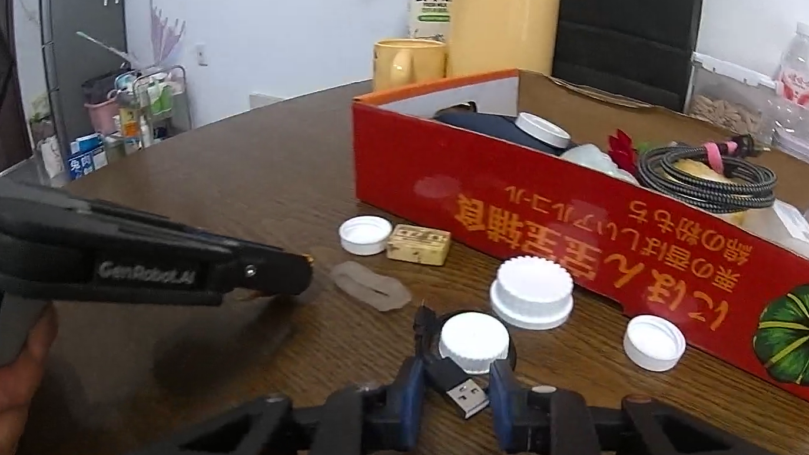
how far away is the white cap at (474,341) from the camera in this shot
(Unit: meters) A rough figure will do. Approximately 0.17 meters.
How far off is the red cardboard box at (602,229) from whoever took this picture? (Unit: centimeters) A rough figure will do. Approximately 20 centimeters.
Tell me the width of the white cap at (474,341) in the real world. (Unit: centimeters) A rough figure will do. Approximately 3 centimeters.
